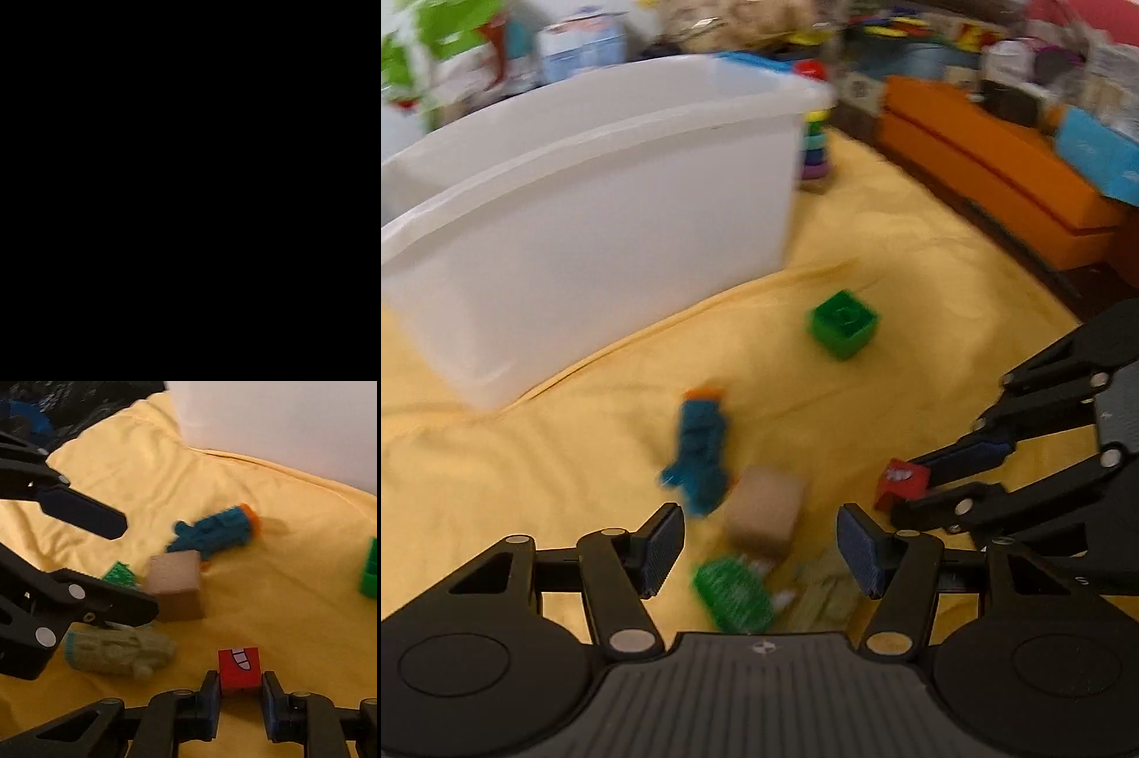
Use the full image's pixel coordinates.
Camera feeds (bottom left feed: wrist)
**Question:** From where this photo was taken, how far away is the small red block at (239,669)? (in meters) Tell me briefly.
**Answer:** The small red block at (239,669) sits about 0.129 m away.

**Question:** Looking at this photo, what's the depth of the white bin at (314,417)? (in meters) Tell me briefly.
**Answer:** Looks like 0.195 m.

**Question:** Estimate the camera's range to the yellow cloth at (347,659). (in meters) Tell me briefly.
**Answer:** Around 0.151 m.

